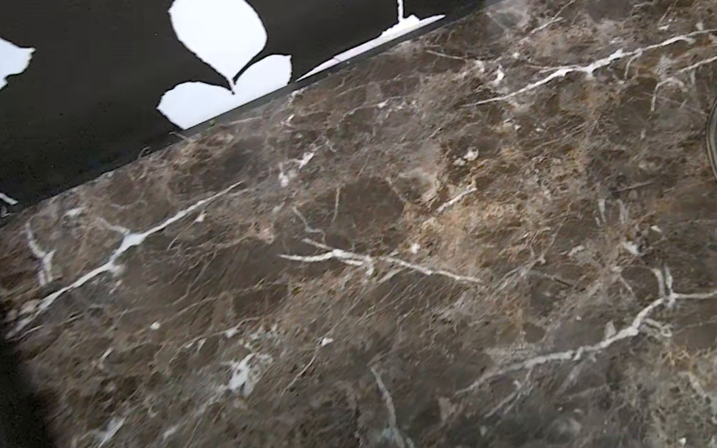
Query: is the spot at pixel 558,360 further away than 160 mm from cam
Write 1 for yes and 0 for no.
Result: 1
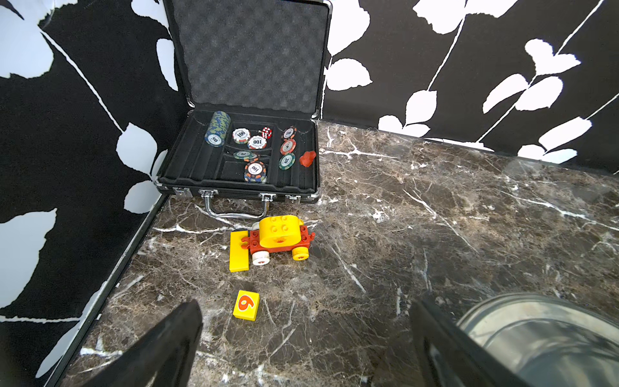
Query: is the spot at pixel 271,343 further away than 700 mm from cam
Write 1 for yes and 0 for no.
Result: 0
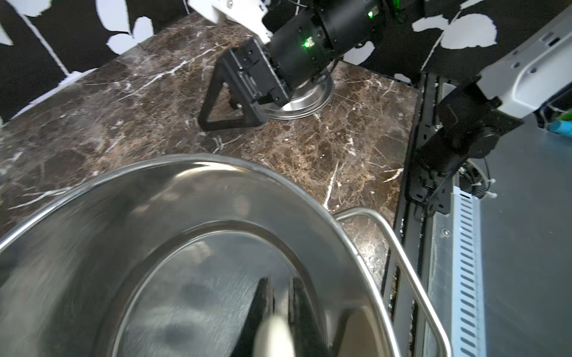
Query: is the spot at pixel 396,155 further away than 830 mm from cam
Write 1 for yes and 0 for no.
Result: 0
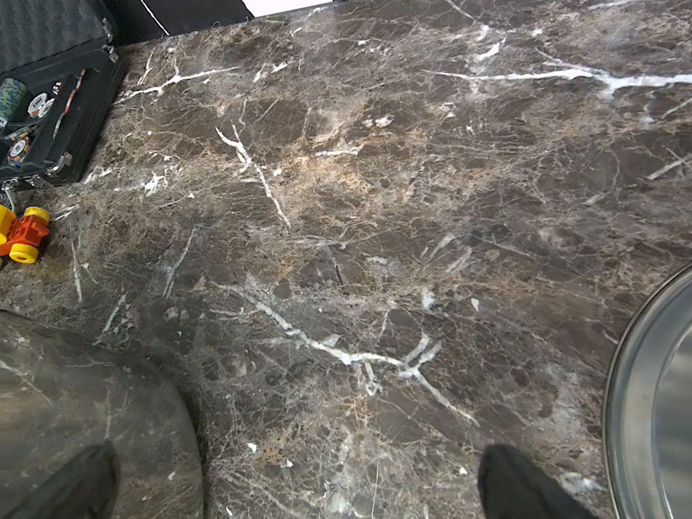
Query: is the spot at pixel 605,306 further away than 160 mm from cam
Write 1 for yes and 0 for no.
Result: 1
